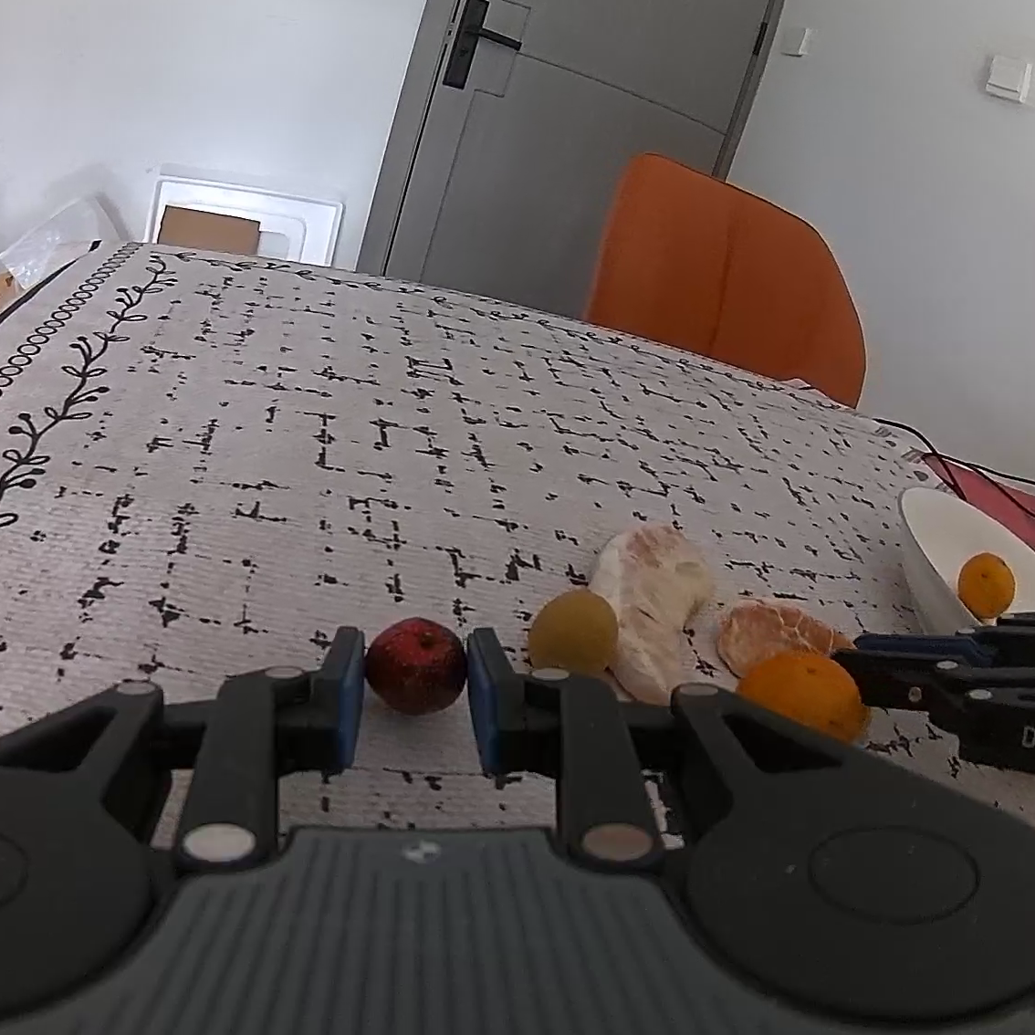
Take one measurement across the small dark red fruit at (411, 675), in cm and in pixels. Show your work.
Physical size ≈ 2.1 cm
Edge pixels: (395, 709), (437, 624)
Size in pixels = √((437 - 395)² + (709 - 624)²) = 95 px
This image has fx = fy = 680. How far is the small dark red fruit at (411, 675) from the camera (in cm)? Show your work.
Distance from the camera = focal length × physical size / size in pixels = 680 × 2.1 / 95 = 15.0 cm
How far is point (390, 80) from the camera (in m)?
1.407
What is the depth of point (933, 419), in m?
0.940
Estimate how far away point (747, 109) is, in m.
1.474
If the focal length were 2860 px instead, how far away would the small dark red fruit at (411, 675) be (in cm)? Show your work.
Distance from the camera = focal length × physical size / size in pixels = 2860 × 2.1 / 95 = 63.2 cm
